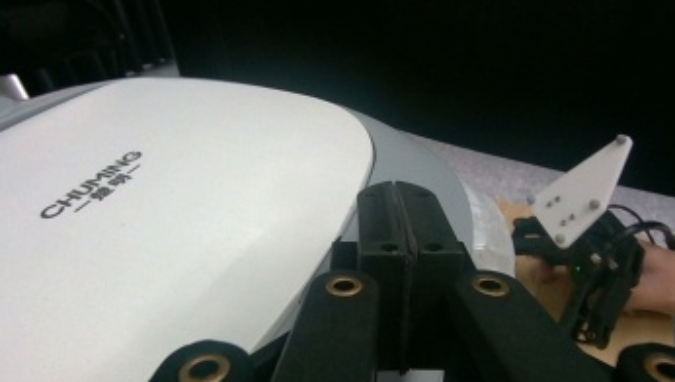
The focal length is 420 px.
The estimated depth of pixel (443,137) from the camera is 1174 millimeters.
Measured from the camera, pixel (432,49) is 1045 millimeters away.
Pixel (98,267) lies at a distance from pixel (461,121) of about 1102 millimeters.
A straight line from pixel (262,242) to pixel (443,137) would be 1114 millimeters long.
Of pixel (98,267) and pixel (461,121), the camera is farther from pixel (461,121).
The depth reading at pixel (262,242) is 119 millimeters.
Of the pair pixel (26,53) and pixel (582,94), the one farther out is pixel (582,94).
